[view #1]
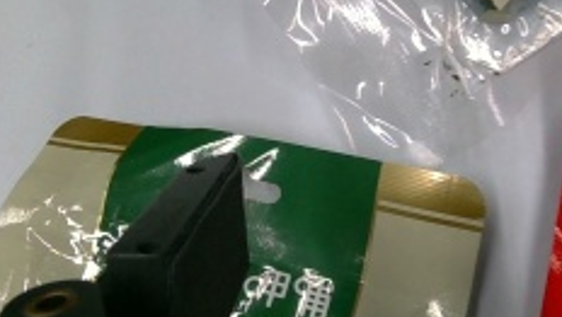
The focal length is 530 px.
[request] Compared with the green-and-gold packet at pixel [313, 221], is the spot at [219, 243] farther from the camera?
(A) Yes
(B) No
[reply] B
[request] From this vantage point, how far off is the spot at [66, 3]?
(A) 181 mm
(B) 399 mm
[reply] A
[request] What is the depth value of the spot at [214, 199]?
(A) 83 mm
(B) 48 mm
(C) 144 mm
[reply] A
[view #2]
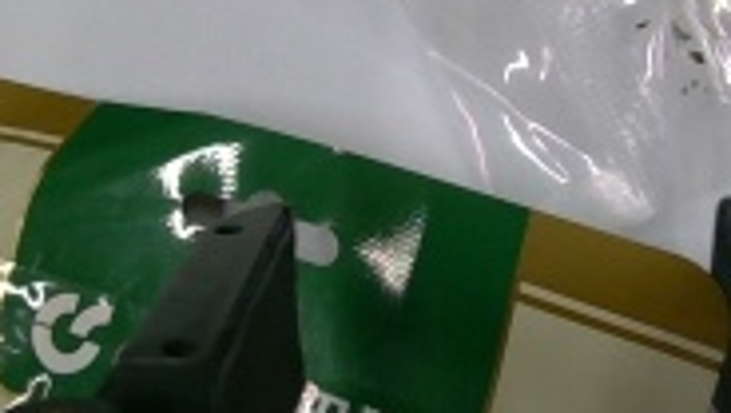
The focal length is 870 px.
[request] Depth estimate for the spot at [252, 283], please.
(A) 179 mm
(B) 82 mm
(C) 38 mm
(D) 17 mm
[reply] B
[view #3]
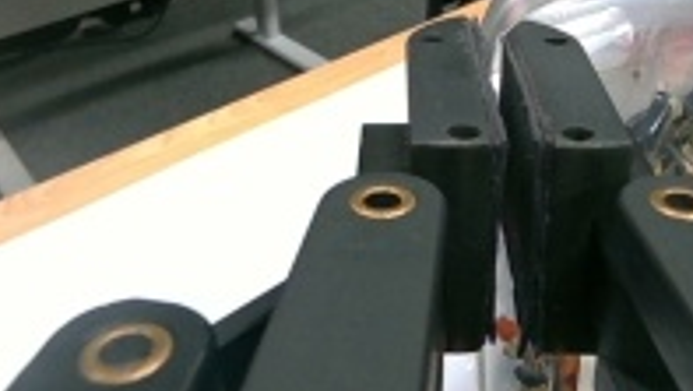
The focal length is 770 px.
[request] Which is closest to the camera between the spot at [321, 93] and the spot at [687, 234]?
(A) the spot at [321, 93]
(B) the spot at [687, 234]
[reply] B
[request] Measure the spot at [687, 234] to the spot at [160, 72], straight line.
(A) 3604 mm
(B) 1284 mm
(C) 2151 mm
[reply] C
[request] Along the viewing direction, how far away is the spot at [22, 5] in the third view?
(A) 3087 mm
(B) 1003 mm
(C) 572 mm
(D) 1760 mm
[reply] D
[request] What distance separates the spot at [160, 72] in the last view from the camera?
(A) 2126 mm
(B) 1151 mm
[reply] A
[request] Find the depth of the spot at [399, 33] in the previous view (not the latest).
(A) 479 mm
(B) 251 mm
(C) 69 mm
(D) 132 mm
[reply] D
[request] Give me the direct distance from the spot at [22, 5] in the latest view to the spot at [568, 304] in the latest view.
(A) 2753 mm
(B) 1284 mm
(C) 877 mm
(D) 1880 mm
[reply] D
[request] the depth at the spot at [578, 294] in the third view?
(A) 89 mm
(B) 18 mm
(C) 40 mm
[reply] A
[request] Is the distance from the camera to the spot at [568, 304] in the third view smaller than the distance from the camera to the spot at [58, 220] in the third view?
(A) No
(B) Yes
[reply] B
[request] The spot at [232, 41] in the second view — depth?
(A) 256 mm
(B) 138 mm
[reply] B
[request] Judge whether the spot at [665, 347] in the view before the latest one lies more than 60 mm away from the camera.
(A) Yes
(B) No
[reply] A
